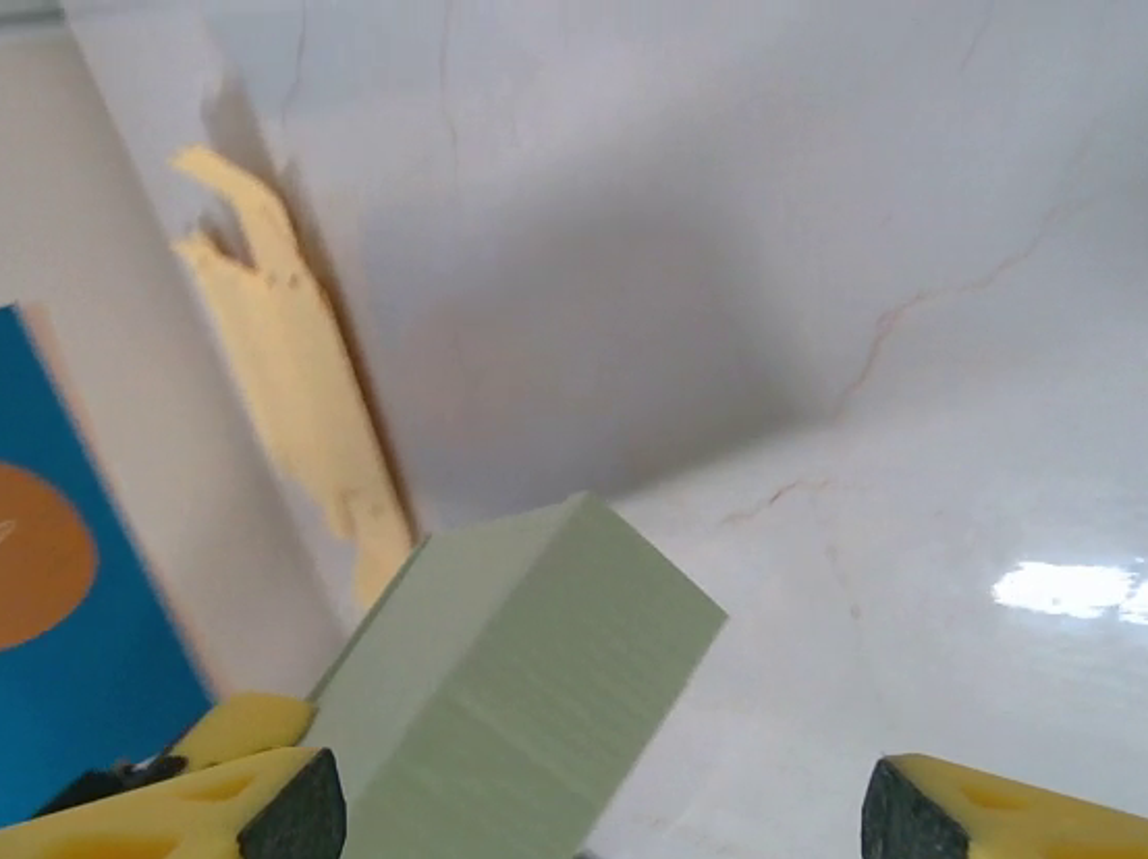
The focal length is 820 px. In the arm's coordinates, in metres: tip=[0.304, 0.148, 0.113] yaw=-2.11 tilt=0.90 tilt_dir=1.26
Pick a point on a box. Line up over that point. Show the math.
Box: pixel (503, 706)
Where the gripper would land: (1048, 471)
Gap right in the picture ≈ -0.042 m
Gap up in the picture ≈ -0.035 m
Picture right, in the arm's axes = (cos(yaw), sin(yaw)) = (cos(-2.11), sin(-2.11)) = (-0.513, -0.858)
Picture up, in the arm's axes = (-sin(yaw), cos(yaw)) = (0.858, -0.513)
Move = gap right · picture right + gap up · picture up = -0.042 · (-0.513, -0.858) + (-0.035) · (0.858, -0.513) = (-0.008, 0.054) m
Target = tip + move = (0.304, 0.148) + (-0.008, 0.054) = (0.296, 0.202) m
Length of the move = √((-0.008)² + 0.054²) = 0.055 m
Already lined up (within 0.02 m)? 0.055 ≥ 0.02, so no
